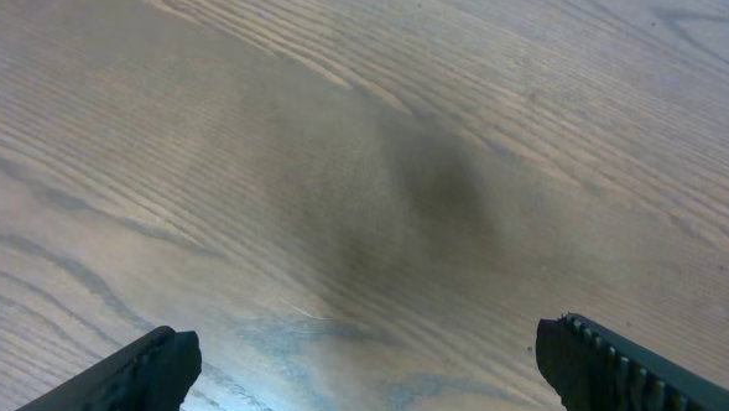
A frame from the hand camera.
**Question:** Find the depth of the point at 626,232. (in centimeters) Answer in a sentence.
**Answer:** The camera sees the point at 626,232 at a depth of 33.4 centimeters.

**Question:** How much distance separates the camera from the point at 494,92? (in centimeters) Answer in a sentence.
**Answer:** From the lens, the point at 494,92 is about 37.4 centimeters away.

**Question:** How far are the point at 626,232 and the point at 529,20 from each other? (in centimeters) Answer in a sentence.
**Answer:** The segment joining the point at 626,232 and the point at 529,20 has a length of 23.2 centimeters.

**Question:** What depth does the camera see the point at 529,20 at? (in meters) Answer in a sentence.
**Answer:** The distance between the lens and the point at 529,20 is 0.411 meters.

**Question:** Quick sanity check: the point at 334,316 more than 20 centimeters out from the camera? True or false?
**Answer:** True

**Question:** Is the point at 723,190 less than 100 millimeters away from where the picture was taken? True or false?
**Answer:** False

